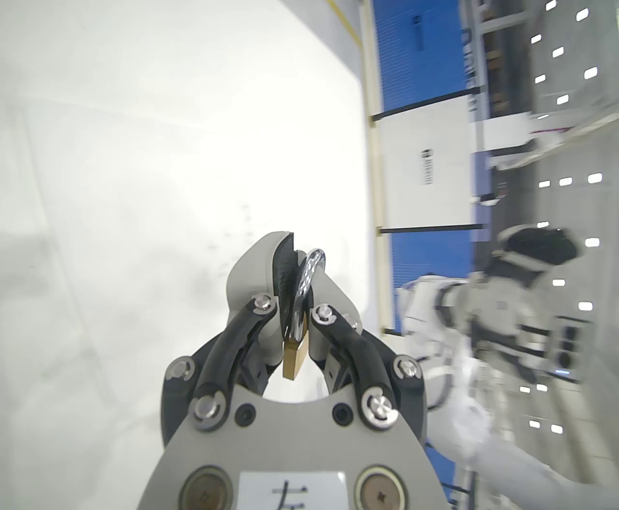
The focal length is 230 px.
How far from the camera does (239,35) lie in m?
0.230

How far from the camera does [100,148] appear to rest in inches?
5.58

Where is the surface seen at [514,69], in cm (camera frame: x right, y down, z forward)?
(283.5, -249.0, 274.3)

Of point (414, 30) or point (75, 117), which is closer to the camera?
point (75, 117)

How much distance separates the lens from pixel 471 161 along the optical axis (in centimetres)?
259.9

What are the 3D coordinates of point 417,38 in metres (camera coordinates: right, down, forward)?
(1.364, -2.560, 2.524)

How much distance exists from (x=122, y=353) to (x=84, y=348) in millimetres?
24

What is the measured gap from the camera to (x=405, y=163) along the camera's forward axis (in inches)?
117.64

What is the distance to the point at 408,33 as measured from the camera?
100.44 inches

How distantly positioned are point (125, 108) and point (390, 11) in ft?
12.928

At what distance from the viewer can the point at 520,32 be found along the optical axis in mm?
2680

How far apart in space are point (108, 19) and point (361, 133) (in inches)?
21.38

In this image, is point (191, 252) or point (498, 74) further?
point (498, 74)

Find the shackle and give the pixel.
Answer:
[310,274]

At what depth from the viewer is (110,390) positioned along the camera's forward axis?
154 mm

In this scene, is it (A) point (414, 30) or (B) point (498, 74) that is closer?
(A) point (414, 30)

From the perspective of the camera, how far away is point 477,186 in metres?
2.637

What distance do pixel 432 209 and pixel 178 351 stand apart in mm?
3359
